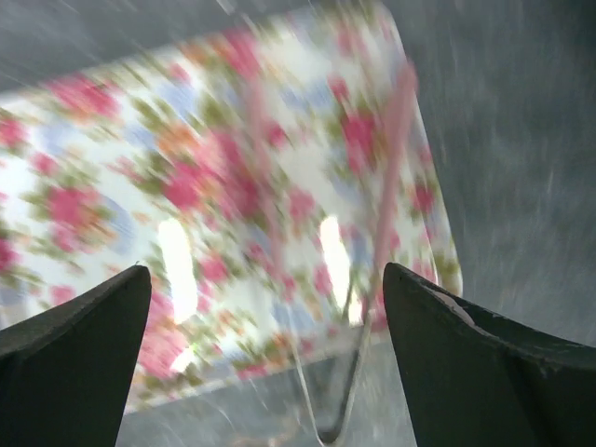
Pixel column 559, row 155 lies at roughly 302 mm from the camera.
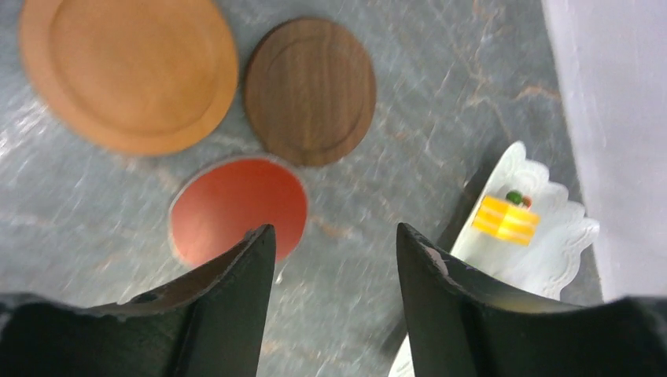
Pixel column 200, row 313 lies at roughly 68 mm from the camera.
